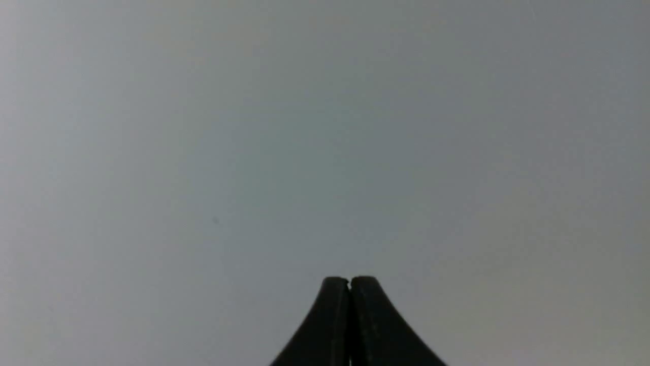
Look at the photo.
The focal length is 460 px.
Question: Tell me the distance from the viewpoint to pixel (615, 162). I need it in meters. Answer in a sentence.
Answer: Looking through the camera, pixel (615, 162) is about 0.548 meters away.

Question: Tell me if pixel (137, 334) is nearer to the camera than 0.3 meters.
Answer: no

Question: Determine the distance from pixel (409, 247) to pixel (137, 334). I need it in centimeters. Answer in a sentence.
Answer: Pixel (409, 247) and pixel (137, 334) are 38.5 centimeters apart.

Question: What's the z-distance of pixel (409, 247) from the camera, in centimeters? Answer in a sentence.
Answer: Pixel (409, 247) has a depth from the camera of 58.3 centimeters.

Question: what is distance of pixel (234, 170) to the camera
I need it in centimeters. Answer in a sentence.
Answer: Pixel (234, 170) sits 58.2 centimeters from the camera.

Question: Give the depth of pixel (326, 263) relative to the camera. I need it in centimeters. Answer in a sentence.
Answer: The distance between the lens and pixel (326, 263) is 59.4 centimeters.

